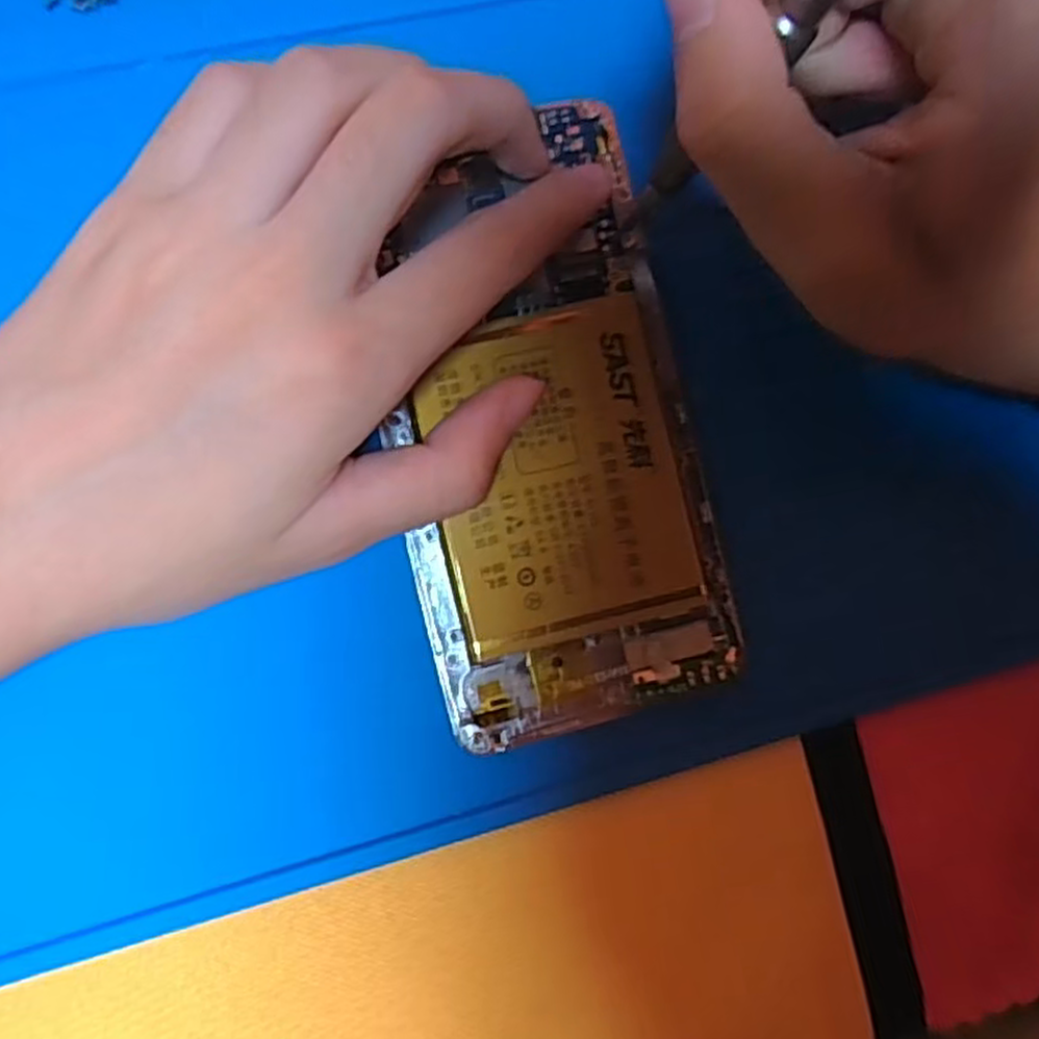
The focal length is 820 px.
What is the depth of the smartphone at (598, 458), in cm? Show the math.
Edge pixels: (461, 155), (602, 721)
True size across the view ≈ 13.3 cm
Size in pixels = √((602 - 461)² + (721 - 155)²) = 583 px
Depth = focal length × true size / size in pixels = 820 × 13.3 / 583 = 18.7 cm
